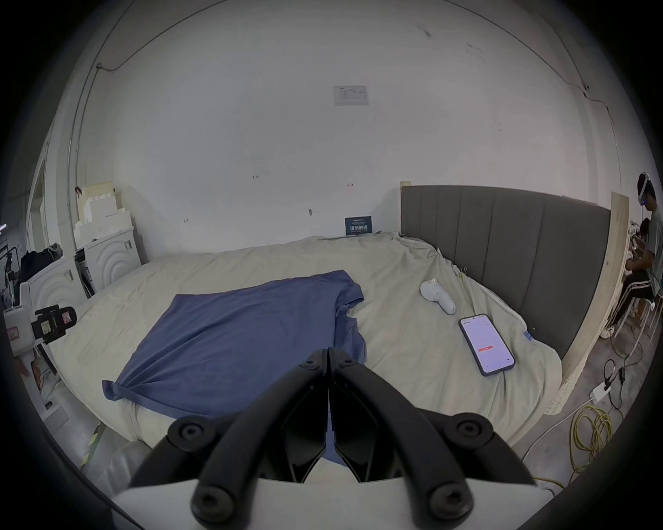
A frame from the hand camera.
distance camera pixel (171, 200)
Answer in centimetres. 115.0
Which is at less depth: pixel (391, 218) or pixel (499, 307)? pixel (499, 307)
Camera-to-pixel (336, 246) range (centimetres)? 99.6
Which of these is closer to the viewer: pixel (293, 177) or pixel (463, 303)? pixel (463, 303)
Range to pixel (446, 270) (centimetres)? 56.7
